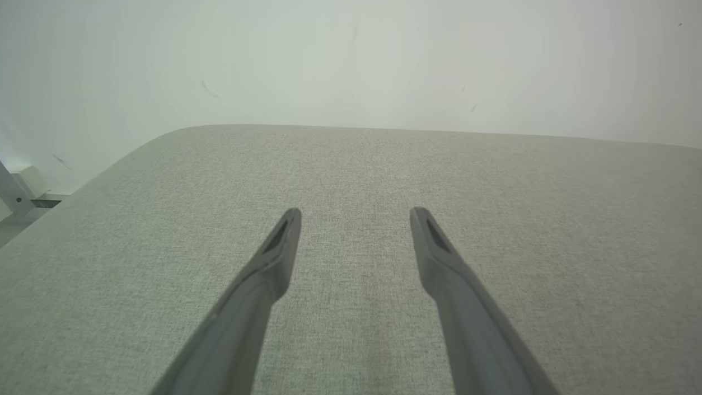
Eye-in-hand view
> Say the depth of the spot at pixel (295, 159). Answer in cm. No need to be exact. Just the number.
34
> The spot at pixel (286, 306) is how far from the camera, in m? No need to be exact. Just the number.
0.18
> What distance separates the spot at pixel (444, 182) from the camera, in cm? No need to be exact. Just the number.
30
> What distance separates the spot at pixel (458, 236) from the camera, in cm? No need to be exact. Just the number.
23
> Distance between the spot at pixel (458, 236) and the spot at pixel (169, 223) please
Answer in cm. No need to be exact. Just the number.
26
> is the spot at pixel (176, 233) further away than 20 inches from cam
No
